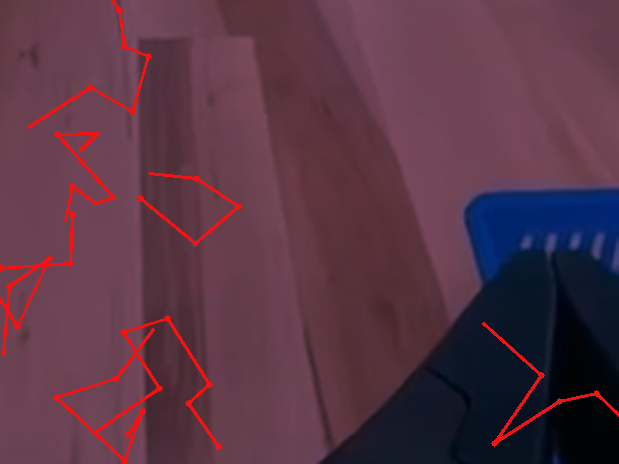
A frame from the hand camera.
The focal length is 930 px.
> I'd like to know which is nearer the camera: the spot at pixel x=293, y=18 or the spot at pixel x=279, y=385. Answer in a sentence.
Between the spot at pixel x=293, y=18 and the spot at pixel x=279, y=385, the one that comes first in depth is the spot at pixel x=279, y=385.
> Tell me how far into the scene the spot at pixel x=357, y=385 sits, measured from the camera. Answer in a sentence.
Along the camera's viewing axis, the spot at pixel x=357, y=385 is 0.265 meters out.
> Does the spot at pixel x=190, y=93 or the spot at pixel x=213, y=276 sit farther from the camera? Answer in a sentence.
Comparing how far the spot at pixel x=190, y=93 and the spot at pixel x=213, y=276 are from the camera, the farther is the spot at pixel x=190, y=93.
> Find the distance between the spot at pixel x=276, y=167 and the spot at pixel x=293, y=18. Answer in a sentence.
The distance from the spot at pixel x=276, y=167 to the spot at pixel x=293, y=18 is 0.093 meters.
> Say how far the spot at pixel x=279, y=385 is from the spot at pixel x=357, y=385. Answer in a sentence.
In the real scene, the spot at pixel x=279, y=385 and the spot at pixel x=357, y=385 are separated by 0.021 meters, point to point.
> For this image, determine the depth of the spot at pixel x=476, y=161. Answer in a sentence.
The spot at pixel x=476, y=161 lies at roughly 0.334 meters from the camera.
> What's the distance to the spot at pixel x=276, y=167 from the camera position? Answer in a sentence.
The spot at pixel x=276, y=167 lies at roughly 0.325 meters from the camera.
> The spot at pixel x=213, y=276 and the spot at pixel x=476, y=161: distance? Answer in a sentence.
A string stretched from the spot at pixel x=213, y=276 to the spot at pixel x=476, y=161 would measure 0.106 meters.
